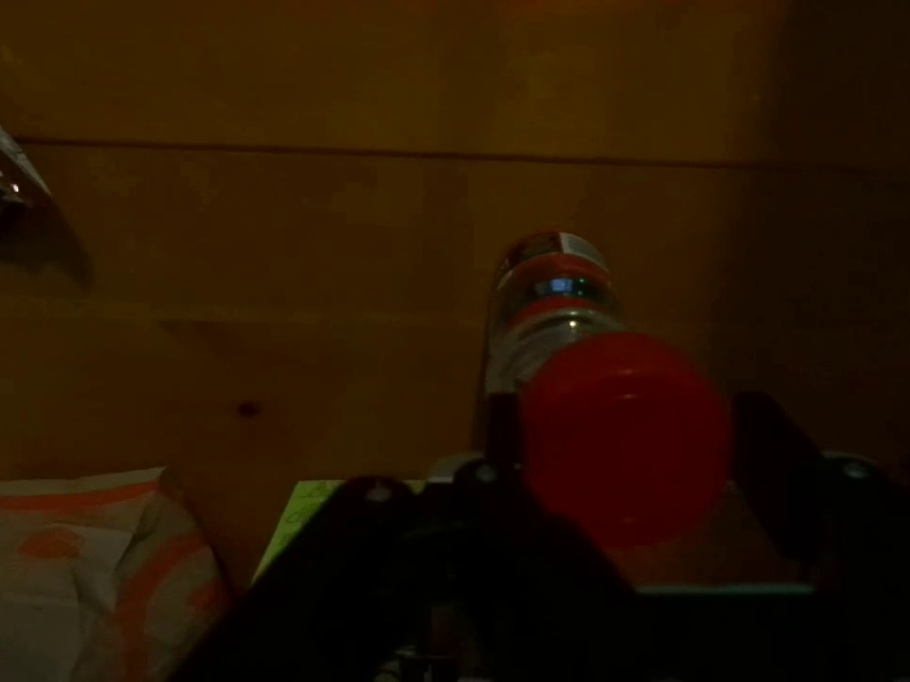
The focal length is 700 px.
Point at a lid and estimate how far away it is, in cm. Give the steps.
Location: (627, 420)
Opposite edges: (622, 333), (631, 544)
Apparent size = sqrt((631 - 622)**2 + (544 - 333)**2) = 211 px
Physical size ~ 5.2 cm
Depth = focal length * physical size / apparent size = 700 * 5.2 / 211 = 17.3 cm
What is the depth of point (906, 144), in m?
0.296
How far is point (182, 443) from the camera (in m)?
0.366
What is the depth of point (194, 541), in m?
0.363
